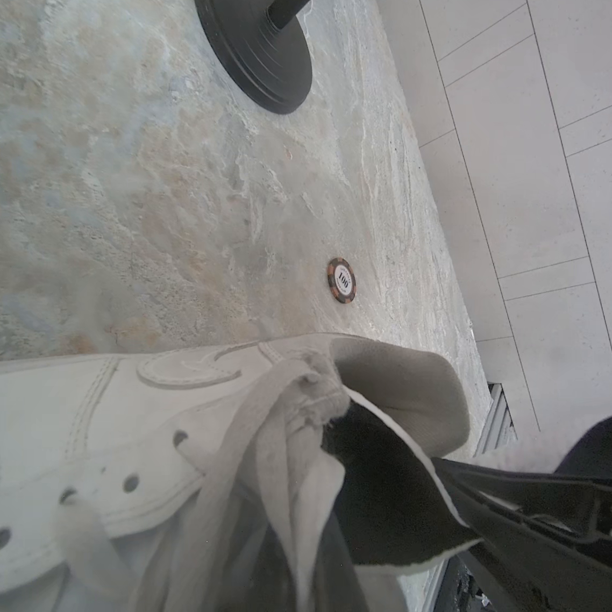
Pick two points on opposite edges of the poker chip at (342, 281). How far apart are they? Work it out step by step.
Physical span: about 3.9 cm
Opposite edges: (333, 258), (350, 301)
Span in the image = sqrt((350 - 333)^2 + (301 - 258)^2) = 46 px
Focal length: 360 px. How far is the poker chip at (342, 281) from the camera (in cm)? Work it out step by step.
Depth = focal length * physical span / span in the image = 360 * 3.9 / 46 = 30.5 cm
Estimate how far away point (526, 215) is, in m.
0.54
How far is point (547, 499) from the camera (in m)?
0.14
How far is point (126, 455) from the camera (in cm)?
11.8
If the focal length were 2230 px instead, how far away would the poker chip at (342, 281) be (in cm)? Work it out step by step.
Depth = focal length * physical span / span in the image = 2230 * 3.9 / 46 = 189.1 cm
